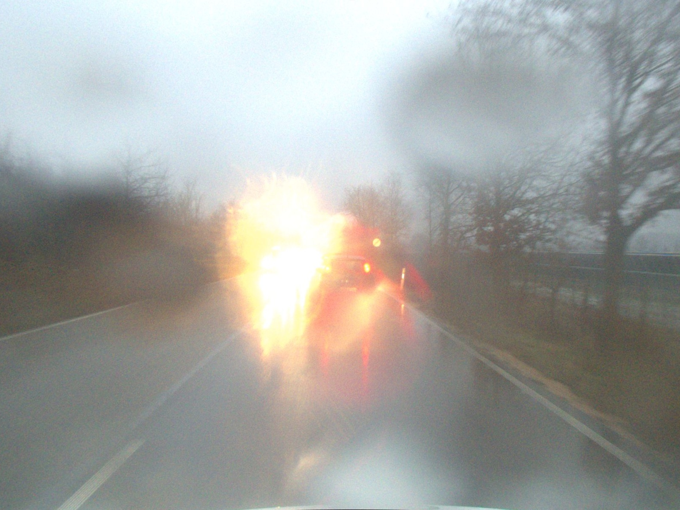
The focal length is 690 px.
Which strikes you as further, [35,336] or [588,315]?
[588,315]

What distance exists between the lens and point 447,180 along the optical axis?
38368 millimetres

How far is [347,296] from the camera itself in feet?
62.8

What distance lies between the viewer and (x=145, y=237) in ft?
124

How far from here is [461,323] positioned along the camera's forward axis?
1545 cm

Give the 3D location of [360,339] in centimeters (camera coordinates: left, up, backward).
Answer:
(-57, -223, -1909)

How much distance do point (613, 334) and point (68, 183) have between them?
2330 centimetres

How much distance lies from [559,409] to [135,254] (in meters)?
31.1

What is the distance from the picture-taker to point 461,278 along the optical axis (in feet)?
117

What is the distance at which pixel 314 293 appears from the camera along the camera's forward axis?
19137mm

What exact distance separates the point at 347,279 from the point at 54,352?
32.7ft

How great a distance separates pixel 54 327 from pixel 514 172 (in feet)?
61.6

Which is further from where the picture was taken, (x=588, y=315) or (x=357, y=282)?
(x=357, y=282)

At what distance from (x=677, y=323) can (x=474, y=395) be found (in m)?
18.7

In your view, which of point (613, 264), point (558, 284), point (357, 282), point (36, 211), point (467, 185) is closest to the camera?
point (613, 264)

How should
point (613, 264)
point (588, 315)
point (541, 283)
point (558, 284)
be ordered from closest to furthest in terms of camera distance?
point (613, 264) < point (588, 315) < point (558, 284) < point (541, 283)

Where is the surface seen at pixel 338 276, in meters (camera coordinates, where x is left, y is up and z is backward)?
(0.04, -0.57, -19.23)

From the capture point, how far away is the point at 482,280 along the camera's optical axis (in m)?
33.5

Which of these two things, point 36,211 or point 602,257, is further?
point 36,211

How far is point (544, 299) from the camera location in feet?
71.8

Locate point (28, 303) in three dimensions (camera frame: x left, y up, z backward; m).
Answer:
(8.69, -1.28, -19.26)

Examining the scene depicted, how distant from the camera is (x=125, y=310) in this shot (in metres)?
18.0

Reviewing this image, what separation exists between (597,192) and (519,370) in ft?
19.6
